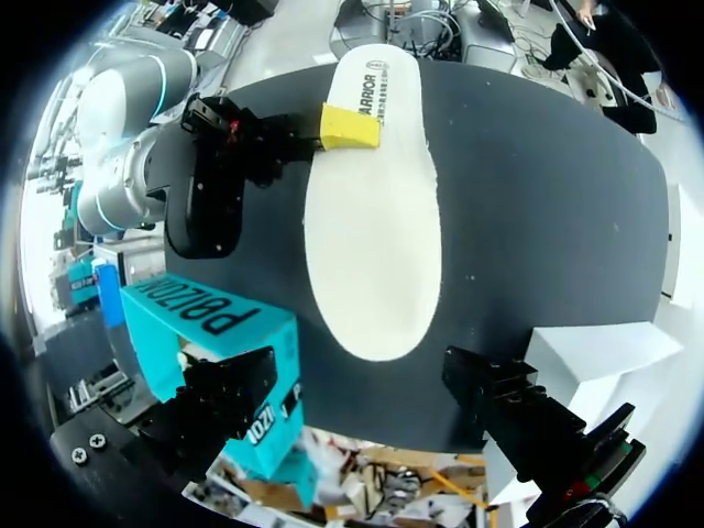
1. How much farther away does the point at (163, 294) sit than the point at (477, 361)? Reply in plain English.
I'd say 0.231 m.
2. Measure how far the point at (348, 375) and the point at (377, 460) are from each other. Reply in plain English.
Around 1.480 m.
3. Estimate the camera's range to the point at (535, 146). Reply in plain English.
About 0.217 m.
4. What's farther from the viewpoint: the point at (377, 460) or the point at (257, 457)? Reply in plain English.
The point at (377, 460), I'd say.
